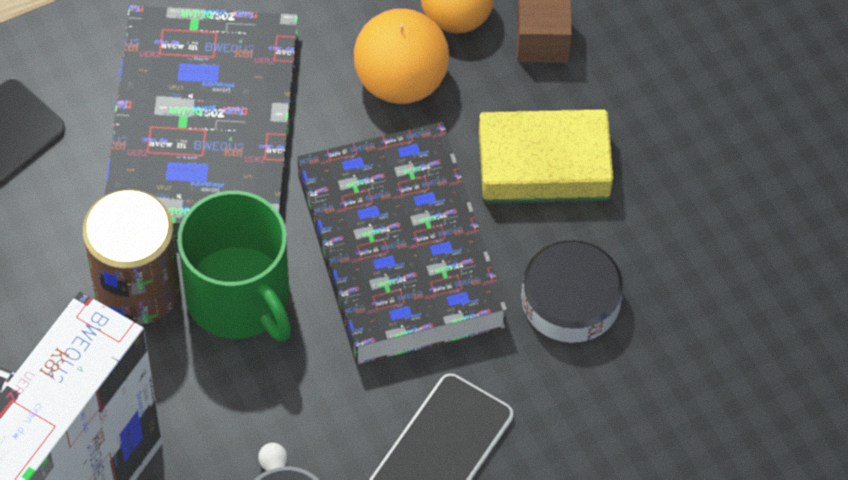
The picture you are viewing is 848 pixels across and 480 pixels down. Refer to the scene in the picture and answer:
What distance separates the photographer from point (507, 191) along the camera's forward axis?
7.714 ft

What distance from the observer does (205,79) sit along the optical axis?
7.863 ft

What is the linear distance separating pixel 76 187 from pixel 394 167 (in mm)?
281

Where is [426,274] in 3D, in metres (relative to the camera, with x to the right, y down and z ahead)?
(0.002, 0.029, 2.294)

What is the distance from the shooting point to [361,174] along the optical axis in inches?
92.17

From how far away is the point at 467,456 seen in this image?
88.26 inches

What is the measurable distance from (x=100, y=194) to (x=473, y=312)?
35.2 centimetres

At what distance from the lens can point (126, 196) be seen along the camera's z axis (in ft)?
7.349

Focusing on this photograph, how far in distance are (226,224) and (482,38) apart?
317mm

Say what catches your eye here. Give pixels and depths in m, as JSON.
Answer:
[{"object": "book", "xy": [203, 105], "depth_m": 2.383}, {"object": "sponge", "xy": [545, 156], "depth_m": 2.351}]

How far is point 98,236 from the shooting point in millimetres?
2221

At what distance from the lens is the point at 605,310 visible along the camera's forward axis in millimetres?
2280

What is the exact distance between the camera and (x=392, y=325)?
89.38 inches

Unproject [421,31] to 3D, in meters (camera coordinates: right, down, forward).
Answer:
(-0.002, -0.183, 2.366)

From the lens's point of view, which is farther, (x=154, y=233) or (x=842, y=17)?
(x=842, y=17)

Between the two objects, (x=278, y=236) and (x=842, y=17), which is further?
(x=842, y=17)

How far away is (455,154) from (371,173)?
0.091m

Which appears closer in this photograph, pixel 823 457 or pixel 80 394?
pixel 80 394
